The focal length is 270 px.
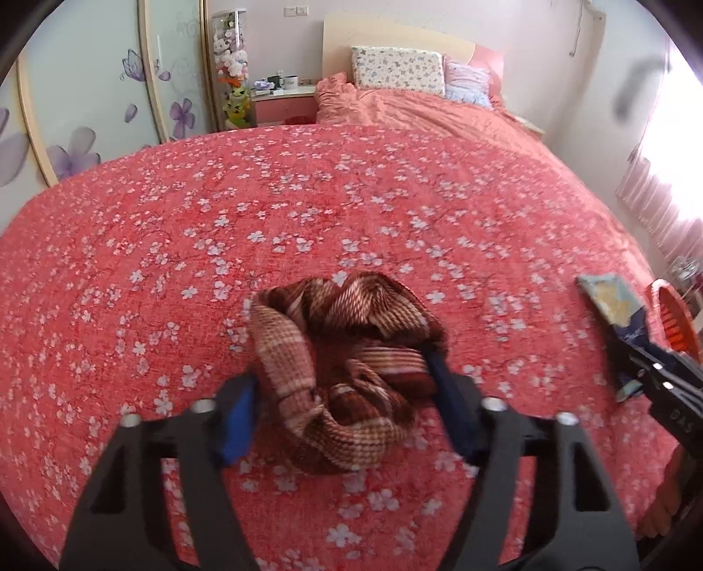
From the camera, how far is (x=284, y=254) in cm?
16.2

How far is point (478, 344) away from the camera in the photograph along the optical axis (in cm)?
13.3

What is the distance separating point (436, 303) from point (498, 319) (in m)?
0.042

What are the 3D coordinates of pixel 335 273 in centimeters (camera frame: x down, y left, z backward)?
(-0.8, 0.8, -15.5)

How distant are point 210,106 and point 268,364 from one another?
220.8 centimetres

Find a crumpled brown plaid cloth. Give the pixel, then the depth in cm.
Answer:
(346, 365), 9.9 cm

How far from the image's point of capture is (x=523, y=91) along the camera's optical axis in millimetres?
1559

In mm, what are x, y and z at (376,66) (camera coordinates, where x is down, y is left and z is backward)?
(-1420, -172, -1301)

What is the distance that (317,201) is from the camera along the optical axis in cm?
19.7

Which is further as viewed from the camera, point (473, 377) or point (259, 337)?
point (473, 377)

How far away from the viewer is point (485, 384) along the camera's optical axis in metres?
0.119

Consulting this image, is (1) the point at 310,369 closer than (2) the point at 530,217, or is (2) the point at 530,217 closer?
(1) the point at 310,369

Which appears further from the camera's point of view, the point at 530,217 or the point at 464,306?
the point at 530,217

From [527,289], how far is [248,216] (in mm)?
207

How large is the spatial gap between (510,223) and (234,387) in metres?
0.238

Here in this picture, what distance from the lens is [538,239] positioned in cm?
19.6

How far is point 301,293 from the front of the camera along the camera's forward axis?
4.27 inches

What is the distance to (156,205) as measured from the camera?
192 millimetres
